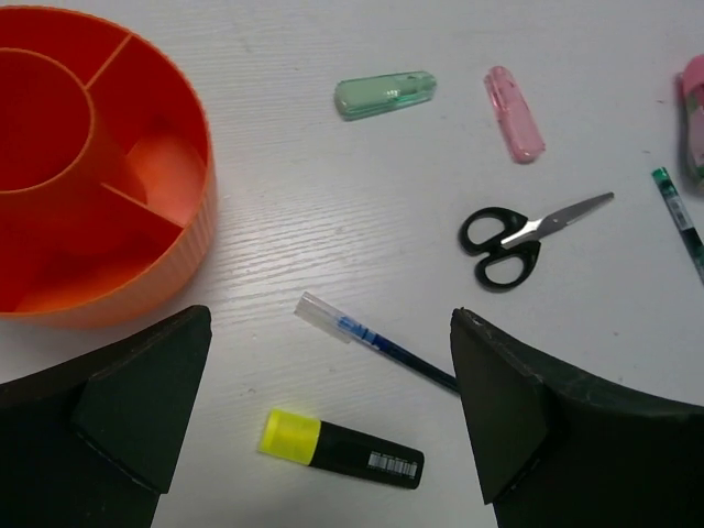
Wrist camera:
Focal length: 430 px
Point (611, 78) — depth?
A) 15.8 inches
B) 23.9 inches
A) 15.8 inches
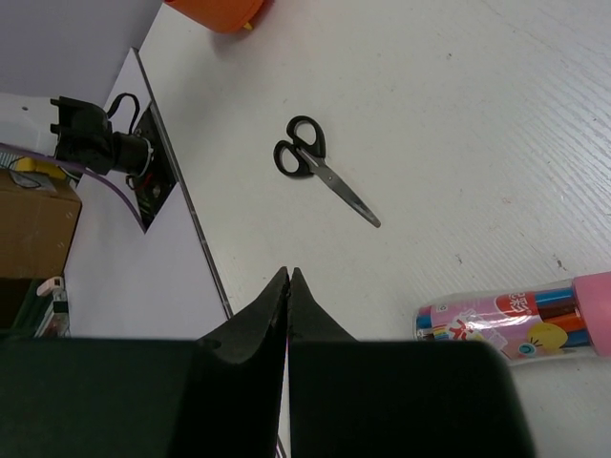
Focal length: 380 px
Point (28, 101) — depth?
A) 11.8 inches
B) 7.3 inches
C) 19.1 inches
C) 19.1 inches
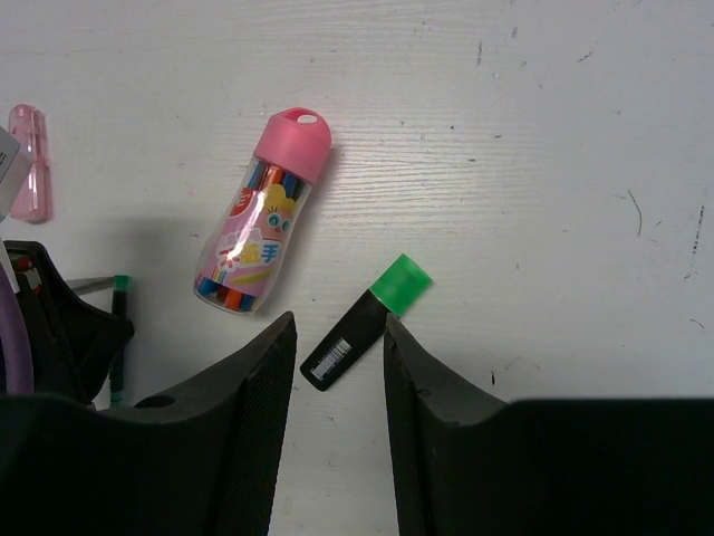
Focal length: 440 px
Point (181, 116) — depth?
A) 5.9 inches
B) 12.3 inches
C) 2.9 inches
B) 12.3 inches
